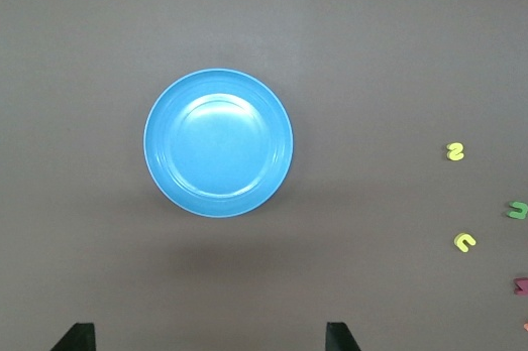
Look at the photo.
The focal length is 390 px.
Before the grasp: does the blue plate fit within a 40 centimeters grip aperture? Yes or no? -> yes
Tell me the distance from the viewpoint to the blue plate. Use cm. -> about 53.4 centimeters
